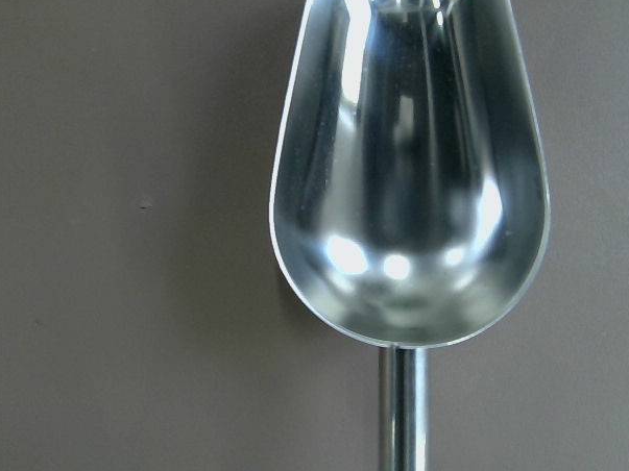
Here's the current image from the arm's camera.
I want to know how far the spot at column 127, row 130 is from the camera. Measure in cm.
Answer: ~19.0 cm.
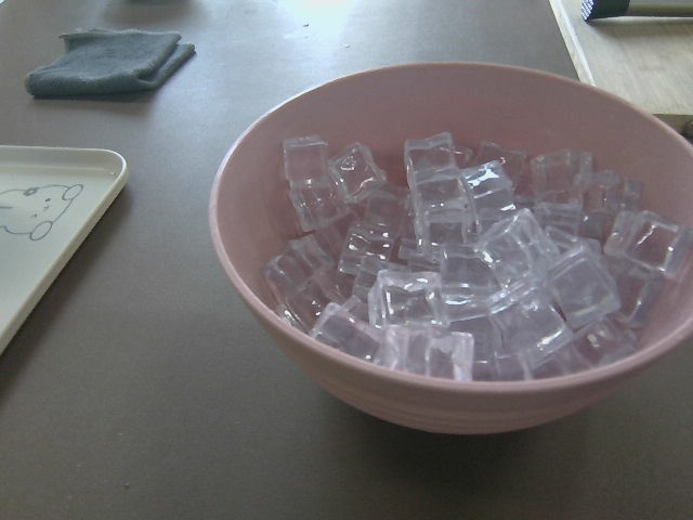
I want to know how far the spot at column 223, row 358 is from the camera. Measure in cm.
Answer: ~26.2 cm.
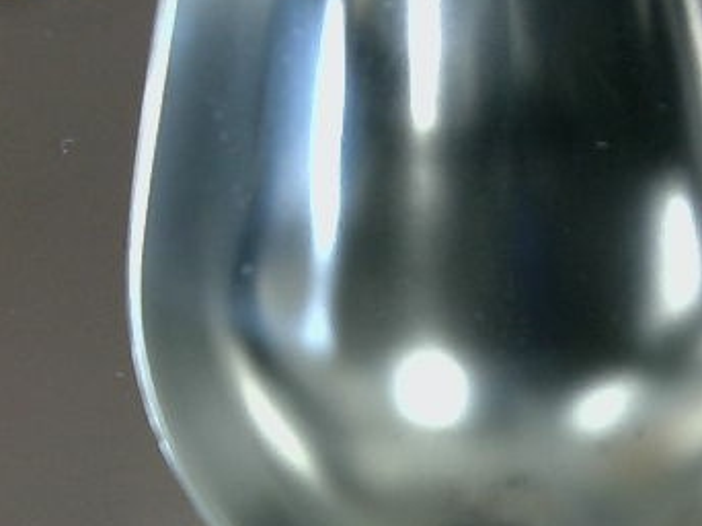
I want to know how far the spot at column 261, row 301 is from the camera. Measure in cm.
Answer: ~13.8 cm.
